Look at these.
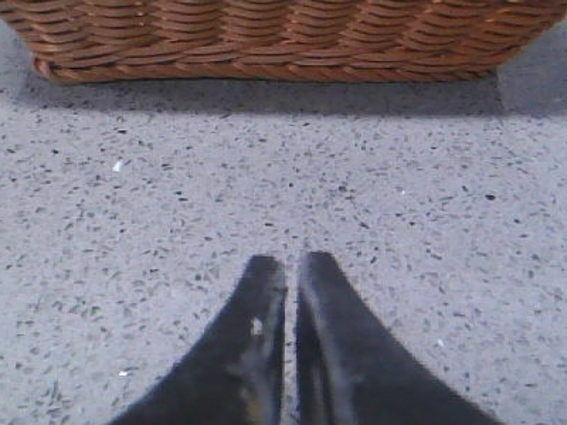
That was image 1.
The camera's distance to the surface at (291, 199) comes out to 21 cm.
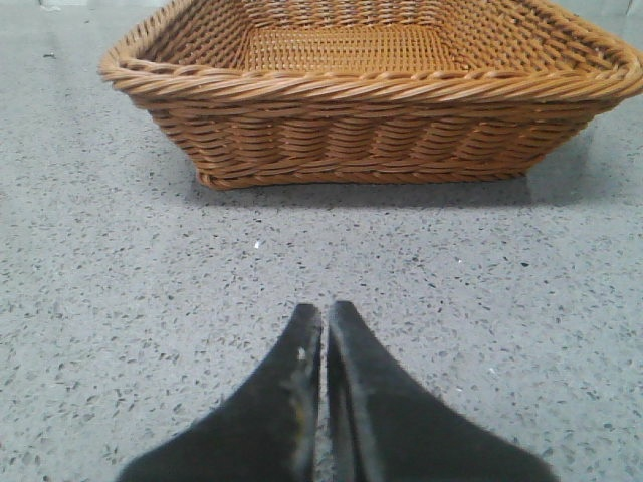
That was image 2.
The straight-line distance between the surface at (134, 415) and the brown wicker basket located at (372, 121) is 14 cm.
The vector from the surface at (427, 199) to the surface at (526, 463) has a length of 20 cm.
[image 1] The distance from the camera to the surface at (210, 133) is 23 cm.
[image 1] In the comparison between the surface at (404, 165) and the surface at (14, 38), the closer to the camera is the surface at (404, 165).
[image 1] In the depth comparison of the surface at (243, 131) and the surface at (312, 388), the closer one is the surface at (312, 388).
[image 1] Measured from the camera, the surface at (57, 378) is 16 cm away.
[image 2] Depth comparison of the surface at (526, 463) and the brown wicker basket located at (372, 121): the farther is the brown wicker basket located at (372, 121).
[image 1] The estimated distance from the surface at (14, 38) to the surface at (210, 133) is 10 cm.
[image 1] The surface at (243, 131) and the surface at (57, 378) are 10 cm apart.
